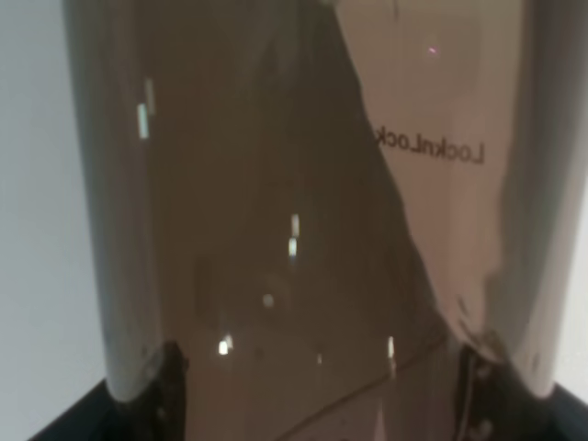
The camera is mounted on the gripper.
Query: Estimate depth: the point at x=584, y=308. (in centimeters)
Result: Roughly 24.7 cm.
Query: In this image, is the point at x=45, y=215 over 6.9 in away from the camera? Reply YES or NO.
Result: YES.
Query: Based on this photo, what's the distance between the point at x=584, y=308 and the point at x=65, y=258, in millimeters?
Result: Roughly 233 mm.
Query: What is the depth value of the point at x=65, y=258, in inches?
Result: Roughly 10.2 in.
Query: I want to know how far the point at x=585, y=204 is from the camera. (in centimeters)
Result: Roughly 25.1 cm.
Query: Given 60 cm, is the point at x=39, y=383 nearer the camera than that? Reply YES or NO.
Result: YES.
